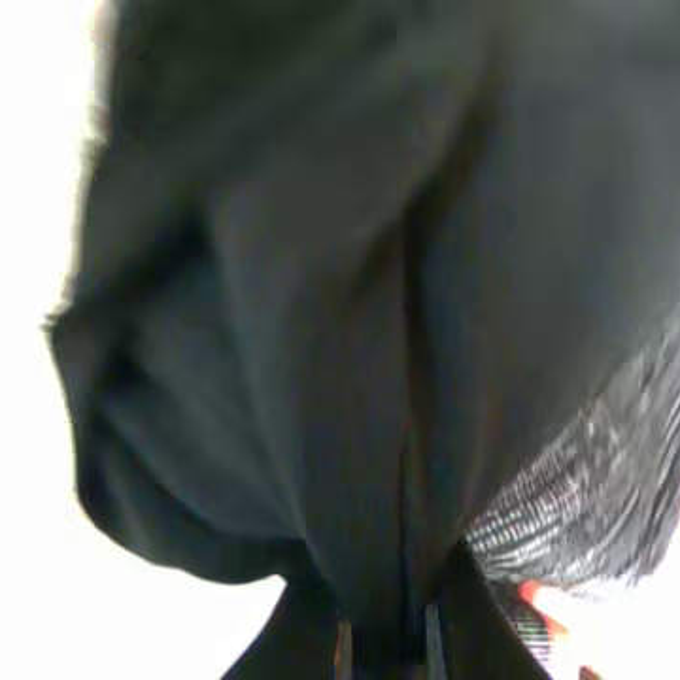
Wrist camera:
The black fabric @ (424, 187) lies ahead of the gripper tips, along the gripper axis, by 13cm.
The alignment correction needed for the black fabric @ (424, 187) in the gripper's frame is 1cm right and 3cm up.
